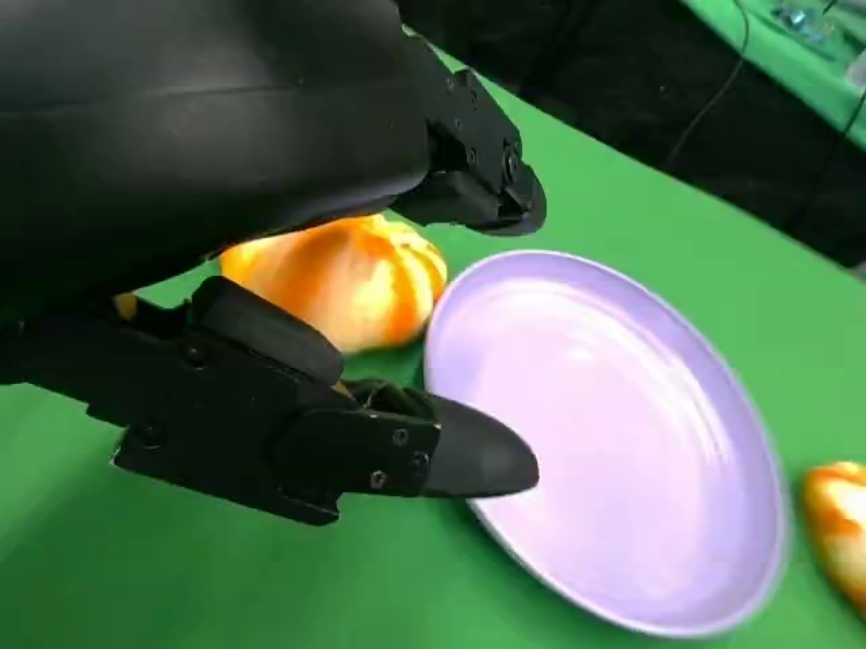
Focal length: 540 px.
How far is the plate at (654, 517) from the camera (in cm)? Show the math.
Actual size ≈ 19.4 cm
Edge pixels: (449, 288), (764, 602)
Size in pixels = √((764 - 449)² + (602 - 288)²) = 445 px
Depth = focal length × actual size / size in pixels = 540 × 19.4 / 445 = 23.5 cm
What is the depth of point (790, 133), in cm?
75.8
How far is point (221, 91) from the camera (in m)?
0.060
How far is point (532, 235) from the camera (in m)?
0.376
